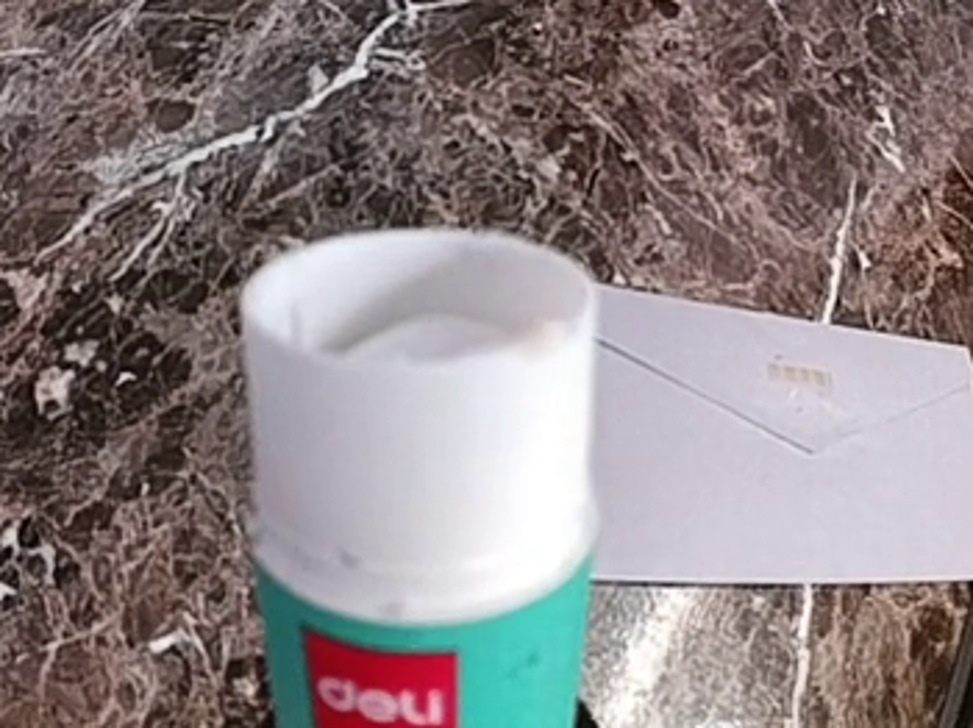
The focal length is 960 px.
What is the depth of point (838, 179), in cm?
41.9
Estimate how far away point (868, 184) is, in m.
0.424
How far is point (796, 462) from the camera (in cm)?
32.9
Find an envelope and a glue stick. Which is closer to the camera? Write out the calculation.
Envelope: at (790, 426), depth: about 33.5 cm
Glue stick: at (423, 537), depth: about 5.0 cm
Comparison: 5.0 < 33.5
Closer to the camera: glue stick
